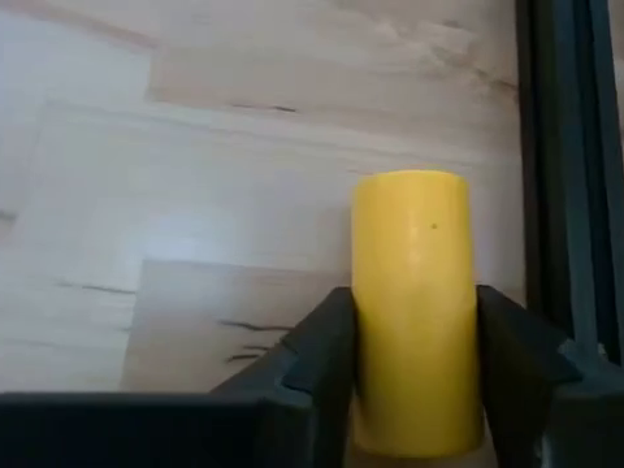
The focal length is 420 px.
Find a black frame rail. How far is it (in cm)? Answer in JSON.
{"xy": [579, 246], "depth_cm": 10.7}
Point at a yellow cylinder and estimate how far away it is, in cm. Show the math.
Position in the image: (416, 415)
Edges: (358, 314), (475, 313)
Apparent span = √((475 − 358)² + (314 − 313)²) = 117 px
Real span ≈ 2.5 cm
Depth = focal length × real span ÷ apparent span = 420 × 2.5 ÷ 117 = 9.0 cm
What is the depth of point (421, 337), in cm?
8.7
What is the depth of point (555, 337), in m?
0.08
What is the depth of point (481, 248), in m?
0.13
